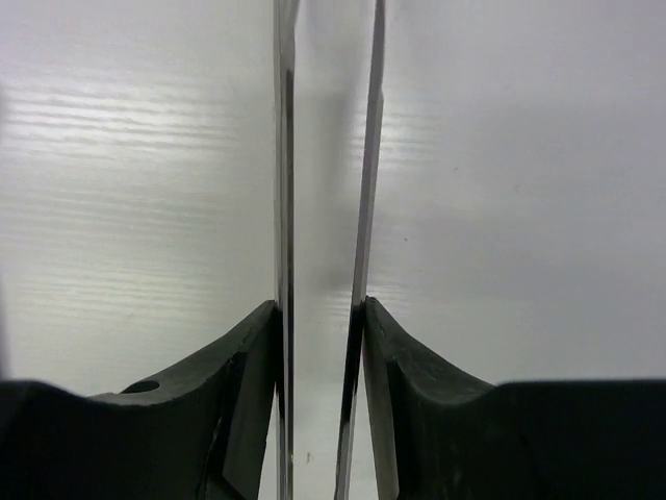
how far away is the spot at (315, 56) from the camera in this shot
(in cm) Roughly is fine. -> Estimated at 16 cm.
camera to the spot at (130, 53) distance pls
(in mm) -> Depth: 154 mm.
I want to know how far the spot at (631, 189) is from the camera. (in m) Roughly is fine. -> Looks like 0.18 m.
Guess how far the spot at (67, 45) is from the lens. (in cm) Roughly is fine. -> Depth: 15 cm.
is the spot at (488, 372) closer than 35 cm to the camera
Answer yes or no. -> yes
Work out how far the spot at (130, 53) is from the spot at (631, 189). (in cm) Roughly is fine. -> I'd say 22 cm.
